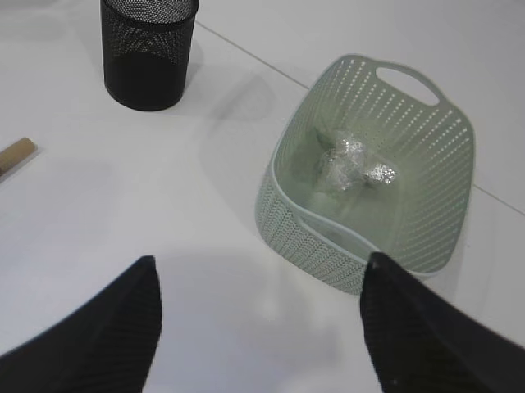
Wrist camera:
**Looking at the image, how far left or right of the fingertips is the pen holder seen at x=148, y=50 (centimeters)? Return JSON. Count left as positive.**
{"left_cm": 8.9}

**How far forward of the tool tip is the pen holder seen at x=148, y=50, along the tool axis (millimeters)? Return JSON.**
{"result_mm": 260}

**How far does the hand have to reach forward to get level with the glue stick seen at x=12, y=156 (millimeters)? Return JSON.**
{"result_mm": 210}

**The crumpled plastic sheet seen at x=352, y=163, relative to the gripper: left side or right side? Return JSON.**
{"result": "right"}

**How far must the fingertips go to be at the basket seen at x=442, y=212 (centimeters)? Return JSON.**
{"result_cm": 27.8}

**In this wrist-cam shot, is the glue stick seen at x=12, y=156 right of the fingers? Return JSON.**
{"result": false}

